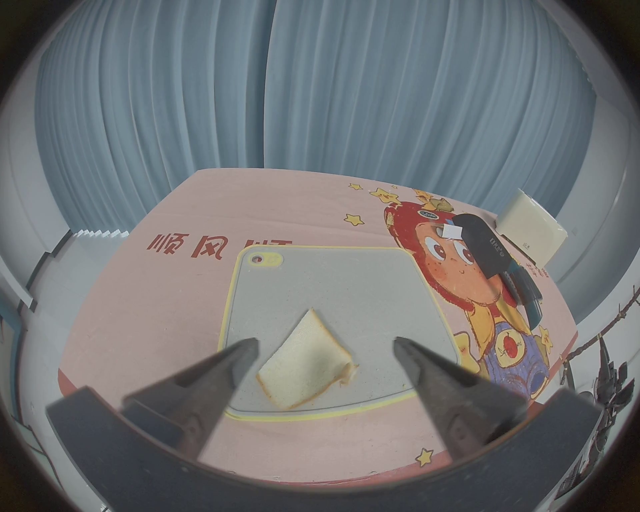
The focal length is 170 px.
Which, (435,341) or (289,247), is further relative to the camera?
(289,247)

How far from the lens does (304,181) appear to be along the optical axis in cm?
41.0

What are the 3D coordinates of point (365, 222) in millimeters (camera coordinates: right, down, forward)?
(84, -62, 313)

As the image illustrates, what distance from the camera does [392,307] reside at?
0.629 feet

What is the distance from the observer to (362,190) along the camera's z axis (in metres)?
0.42

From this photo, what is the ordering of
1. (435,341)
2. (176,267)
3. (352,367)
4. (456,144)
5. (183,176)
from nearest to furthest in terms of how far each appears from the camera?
(352,367), (435,341), (176,267), (456,144), (183,176)

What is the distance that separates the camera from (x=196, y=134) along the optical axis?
71.9 centimetres

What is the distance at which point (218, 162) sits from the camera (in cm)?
83.3

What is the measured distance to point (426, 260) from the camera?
0.26 meters

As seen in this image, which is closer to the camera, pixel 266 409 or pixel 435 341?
pixel 266 409

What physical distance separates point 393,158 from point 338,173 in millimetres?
328

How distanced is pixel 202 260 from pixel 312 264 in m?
0.15

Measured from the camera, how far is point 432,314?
7.45 inches

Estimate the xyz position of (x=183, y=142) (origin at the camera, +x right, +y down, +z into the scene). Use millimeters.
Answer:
(-797, -666, 733)

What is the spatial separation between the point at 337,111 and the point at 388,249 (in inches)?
33.25

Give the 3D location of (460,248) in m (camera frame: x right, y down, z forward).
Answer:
(0.295, -0.015, 0.301)

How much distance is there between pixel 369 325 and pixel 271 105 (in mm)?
958

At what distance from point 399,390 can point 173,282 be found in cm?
28.0

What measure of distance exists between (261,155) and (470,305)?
1044 millimetres

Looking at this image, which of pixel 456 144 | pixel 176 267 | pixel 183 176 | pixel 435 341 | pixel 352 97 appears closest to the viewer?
pixel 435 341

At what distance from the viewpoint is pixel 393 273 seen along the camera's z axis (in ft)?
0.75

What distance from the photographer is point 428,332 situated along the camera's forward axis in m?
0.17

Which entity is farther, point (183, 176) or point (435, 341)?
point (183, 176)
